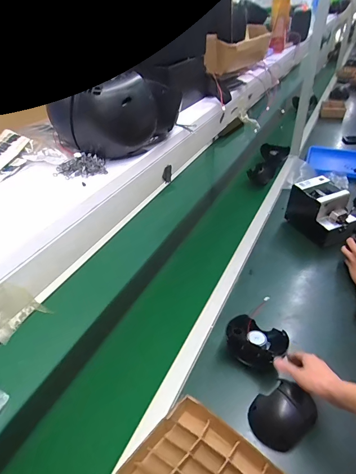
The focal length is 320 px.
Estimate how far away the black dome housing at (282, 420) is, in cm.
59.8
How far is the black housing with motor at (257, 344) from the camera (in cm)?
70.6
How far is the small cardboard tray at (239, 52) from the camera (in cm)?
68.6
